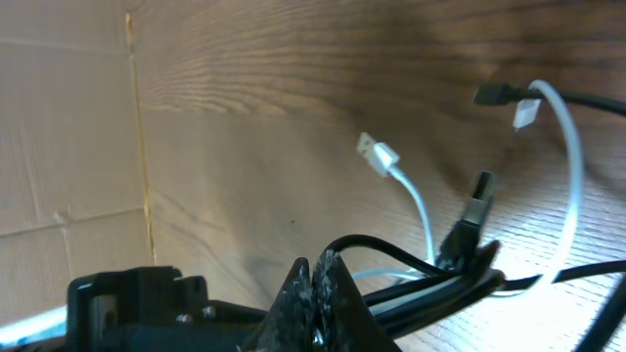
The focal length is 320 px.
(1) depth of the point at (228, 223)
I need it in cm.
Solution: Roughly 47.9 cm
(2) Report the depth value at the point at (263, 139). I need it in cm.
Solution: Roughly 37.7 cm
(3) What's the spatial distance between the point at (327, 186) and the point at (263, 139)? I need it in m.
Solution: Roughly 0.113 m
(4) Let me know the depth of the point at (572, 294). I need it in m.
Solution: Roughly 0.173 m
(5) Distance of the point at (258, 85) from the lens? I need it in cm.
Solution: Roughly 37.0 cm
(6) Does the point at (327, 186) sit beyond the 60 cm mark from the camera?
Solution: No
